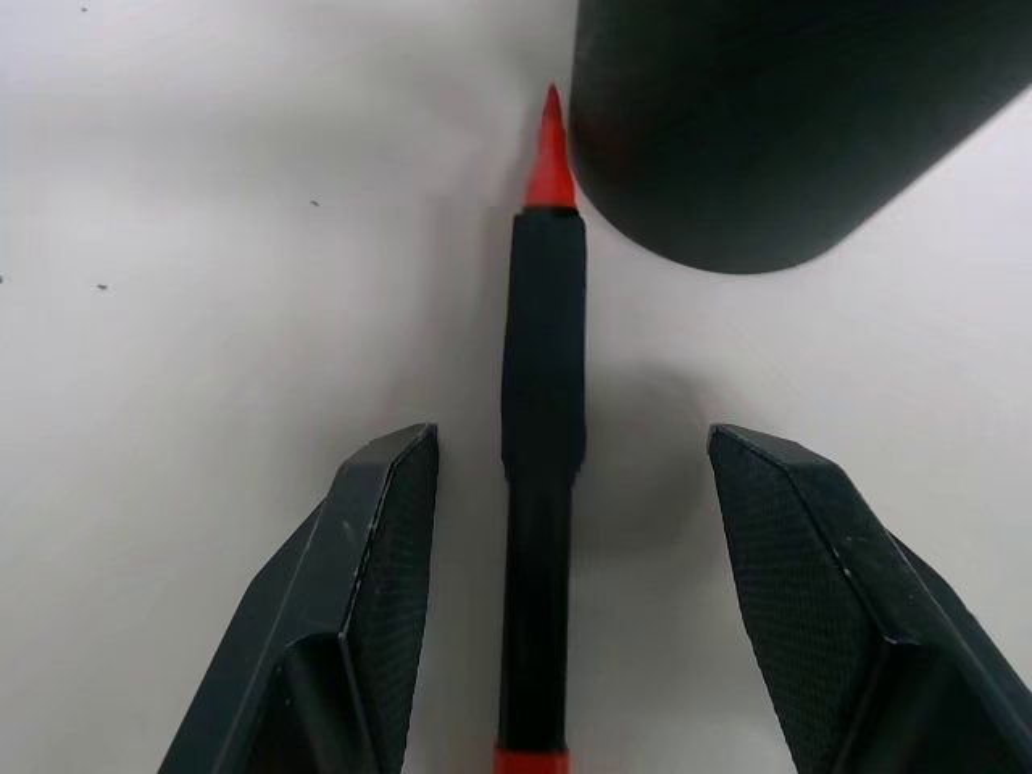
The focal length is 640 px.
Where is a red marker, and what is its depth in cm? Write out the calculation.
Position in the image: (542, 366)
Edges: (501, 430), (583, 431)
Span in the image = sqrt((583 - 501)^2 + (431 - 430)^2) = 82 px
True span: about 1.2 cm
Depth = focal length * true span / span in the image = 640 * 1.2 / 82 = 9.4 cm
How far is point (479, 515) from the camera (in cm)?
10.0
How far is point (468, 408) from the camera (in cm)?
10.5
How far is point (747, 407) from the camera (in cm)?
10.6
